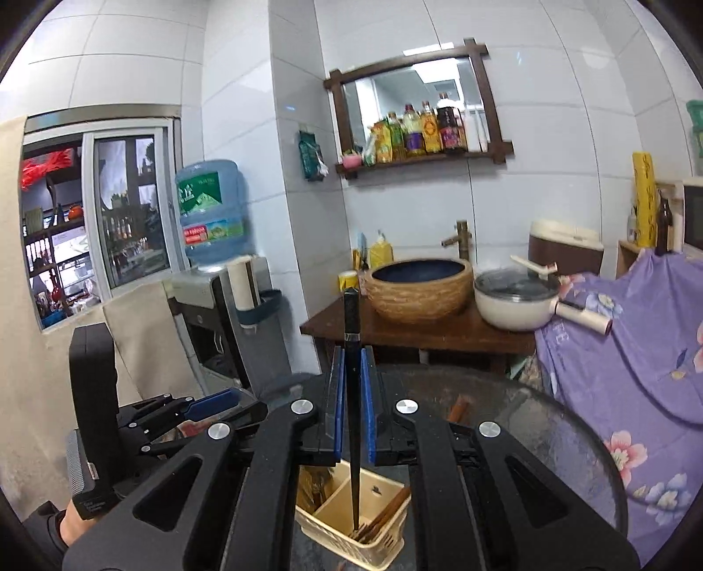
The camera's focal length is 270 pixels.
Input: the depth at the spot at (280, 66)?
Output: Roughly 80.5 cm from the viewpoint.
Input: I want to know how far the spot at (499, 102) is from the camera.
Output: 78.9 cm or so.
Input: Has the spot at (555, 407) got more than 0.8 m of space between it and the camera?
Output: No.
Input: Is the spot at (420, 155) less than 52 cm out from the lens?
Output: No.
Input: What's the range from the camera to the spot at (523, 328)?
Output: Estimated at 64.1 cm.
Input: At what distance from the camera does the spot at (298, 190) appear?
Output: Depth: 97.0 cm.
